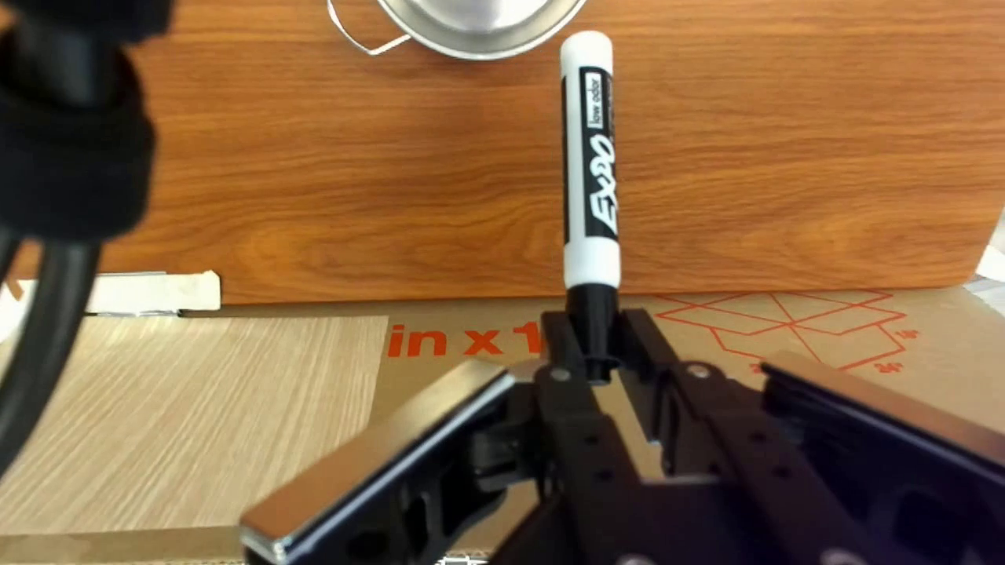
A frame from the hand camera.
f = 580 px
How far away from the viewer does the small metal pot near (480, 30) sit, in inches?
It's 11.4 in away.
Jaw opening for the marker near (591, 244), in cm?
Around 1.6 cm across.
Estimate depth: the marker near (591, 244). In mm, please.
I'd say 168 mm.
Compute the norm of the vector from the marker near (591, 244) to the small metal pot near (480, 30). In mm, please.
Estimated: 172 mm.
